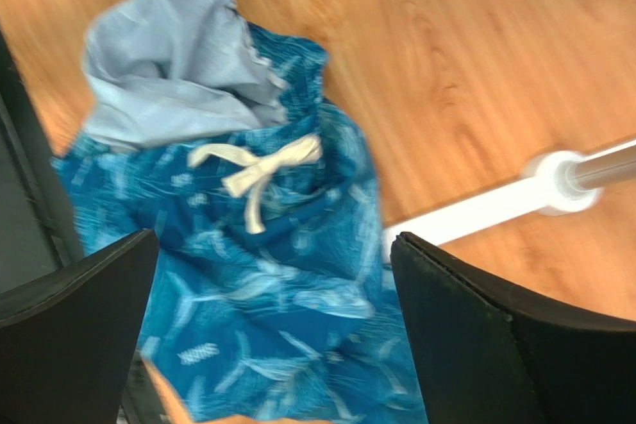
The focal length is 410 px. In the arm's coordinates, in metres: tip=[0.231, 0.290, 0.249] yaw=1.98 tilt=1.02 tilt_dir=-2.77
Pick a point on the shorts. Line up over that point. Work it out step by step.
Shorts: pixel (252, 271)
Spot straight below the gripper: (261, 245)
Error right in the image ≈ -0.007 m
Error up in the image ≈ -0.020 m
Image right, in the arm's axes = (cos(yaw), sin(yaw)) = (cos(1.98), sin(1.98)) = (-0.398, 0.917)
Image up, in the arm's axes = (-sin(yaw), cos(yaw)) = (-0.917, -0.398)
Move = error right × image right + error up × image up = -0.007 × (-0.398, 0.917) + (-0.020) × (-0.917, -0.398) = (0.021, 0.002) m
New position = tip + move = (0.231, 0.290) + (0.021, 0.002) = (0.252, 0.292) m
Length of the move = √(0.021² + 0.002²) = 0.021 m
Lined up to begin with (within 0.02 m)? 0.021 ≥ 0.02, so no
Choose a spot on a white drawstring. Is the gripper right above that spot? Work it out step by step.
White drawstring: pixel (258, 170)
Spot straight below the gripper: (261, 245)
Error right in the image ≈ -0.003 m
Error up in the image ≈ 0.054 m
Image right, in the arm's axes = (cos(yaw), sin(yaw)) = (cos(1.98), sin(1.98)) = (-0.398, 0.917)
Image up, in the arm's axes = (-sin(yaw), cos(yaw)) = (-0.917, -0.398)
Move = error right × image right + error up × image up = -0.003 × (-0.398, 0.917) + 0.054 × (-0.917, -0.398) = (-0.048, -0.024) m
New position = tip + move = (0.231, 0.290) + (-0.048, -0.024) = (0.183, 0.266) m
Length of the move = √((-0.048)² + (-0.024)²) = 0.054 m
Lined up (within 0.02 m)? 0.054 ≥ 0.02, so no
